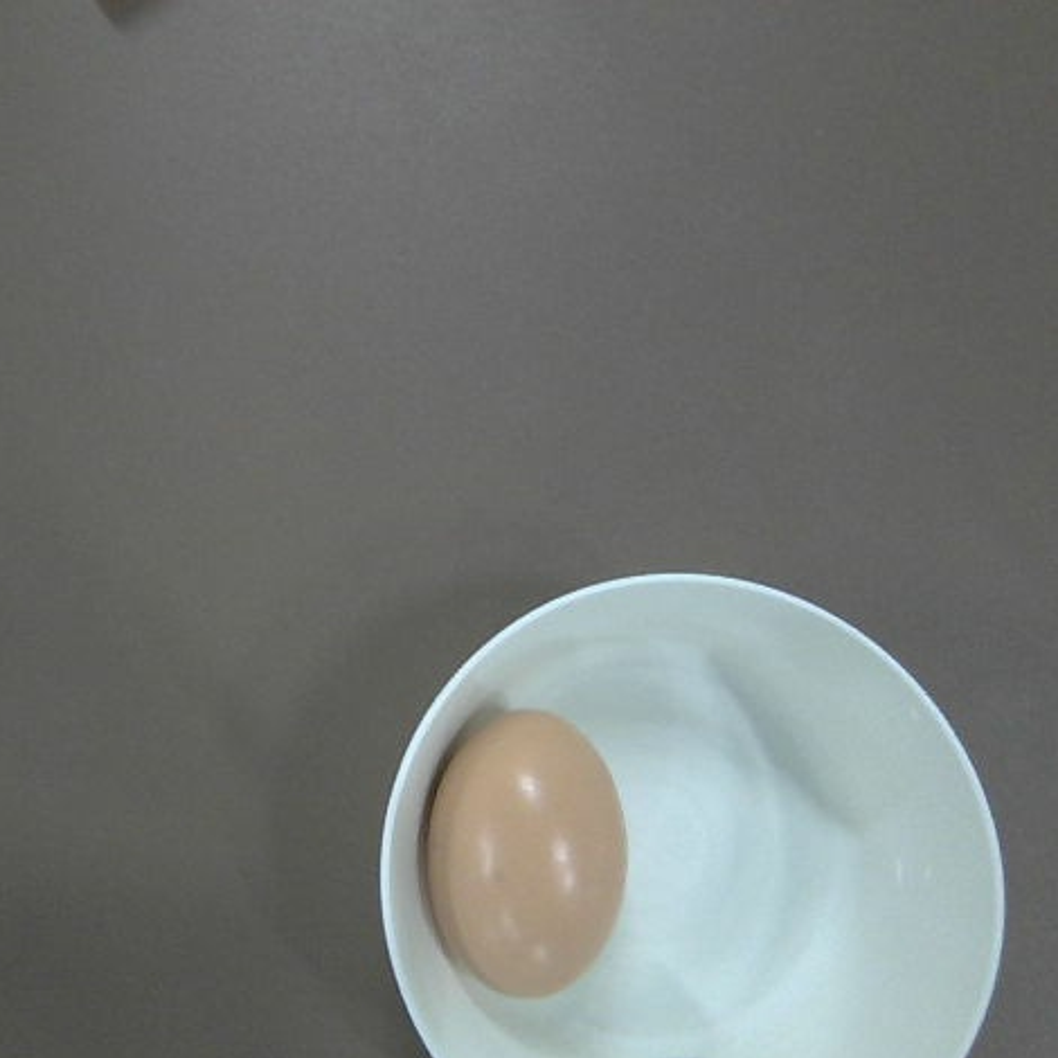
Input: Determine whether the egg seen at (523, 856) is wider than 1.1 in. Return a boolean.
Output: true
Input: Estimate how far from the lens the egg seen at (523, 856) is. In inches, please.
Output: Depth: 8 in.
